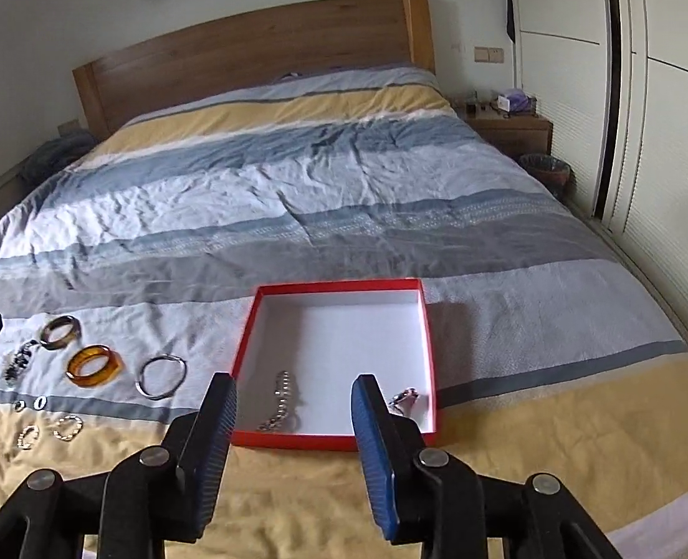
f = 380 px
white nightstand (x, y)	not in view
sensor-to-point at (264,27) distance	1509 mm
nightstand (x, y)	(512,126)
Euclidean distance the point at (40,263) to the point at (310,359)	740 mm
